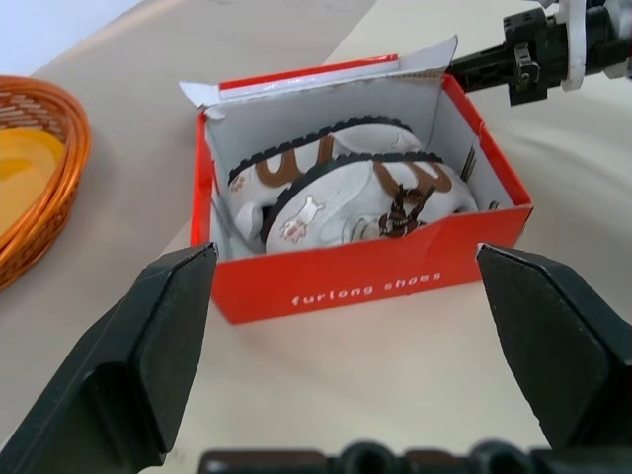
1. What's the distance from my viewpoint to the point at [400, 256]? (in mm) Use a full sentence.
From the viewpoint of this photo, the point at [400, 256] is 243 mm away.
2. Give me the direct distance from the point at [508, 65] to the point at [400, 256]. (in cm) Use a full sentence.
The Euclidean distance from the point at [508, 65] to the point at [400, 256] measures 17.2 cm.
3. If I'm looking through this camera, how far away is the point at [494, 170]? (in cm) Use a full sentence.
The z-distance from the camera to the point at [494, 170] is 25.5 cm.
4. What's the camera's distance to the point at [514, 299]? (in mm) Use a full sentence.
Seen from the camera, the point at [514, 299] lies at a depth of 86 mm.
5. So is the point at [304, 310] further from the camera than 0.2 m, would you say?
yes
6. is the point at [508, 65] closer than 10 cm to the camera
no
